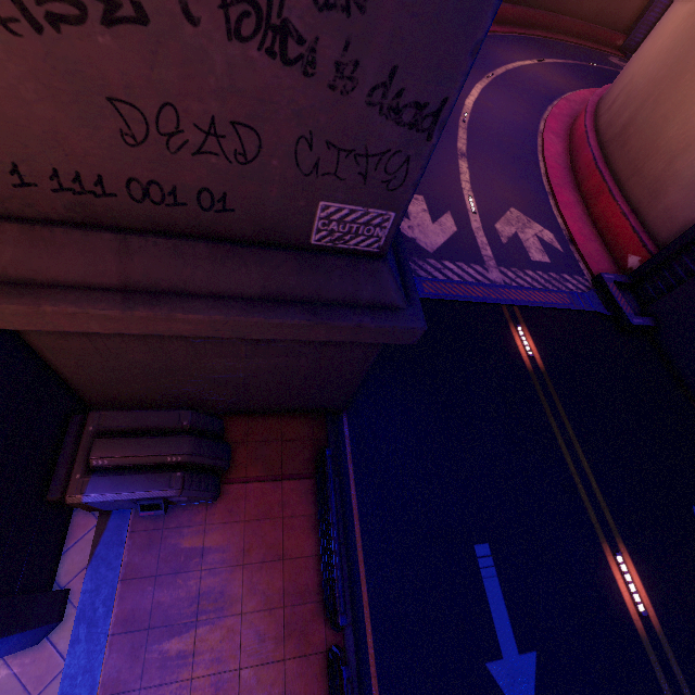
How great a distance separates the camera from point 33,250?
12.0ft

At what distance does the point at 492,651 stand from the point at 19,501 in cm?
827

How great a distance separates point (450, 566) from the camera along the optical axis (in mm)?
7203

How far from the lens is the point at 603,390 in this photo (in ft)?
35.9

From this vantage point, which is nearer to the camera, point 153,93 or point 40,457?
point 153,93

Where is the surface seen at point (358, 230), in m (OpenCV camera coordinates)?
(0.14, -1.41, 4.18)

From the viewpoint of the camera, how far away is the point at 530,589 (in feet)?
24.1

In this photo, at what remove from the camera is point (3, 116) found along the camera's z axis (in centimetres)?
279

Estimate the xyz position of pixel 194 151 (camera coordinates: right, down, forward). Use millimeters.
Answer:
(-1400, -1799, 3189)

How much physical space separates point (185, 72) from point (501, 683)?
9.95m

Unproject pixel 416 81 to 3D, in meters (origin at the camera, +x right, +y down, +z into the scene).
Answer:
(0.58, -2.22, 2.91)

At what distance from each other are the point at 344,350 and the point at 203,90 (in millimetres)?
3786

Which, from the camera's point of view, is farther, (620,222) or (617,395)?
(620,222)

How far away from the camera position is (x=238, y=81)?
2.77 m

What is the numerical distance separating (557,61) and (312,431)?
41025mm

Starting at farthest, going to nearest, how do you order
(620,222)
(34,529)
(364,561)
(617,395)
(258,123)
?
(620,222) → (617,395) → (364,561) → (34,529) → (258,123)

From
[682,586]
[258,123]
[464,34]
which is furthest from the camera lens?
[682,586]

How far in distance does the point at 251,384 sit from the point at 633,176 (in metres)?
18.9

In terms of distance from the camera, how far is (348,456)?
7879 mm

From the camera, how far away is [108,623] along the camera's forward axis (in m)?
5.38

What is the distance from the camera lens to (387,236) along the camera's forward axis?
4305 millimetres

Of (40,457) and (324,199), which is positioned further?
(40,457)

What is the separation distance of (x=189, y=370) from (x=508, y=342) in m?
9.39
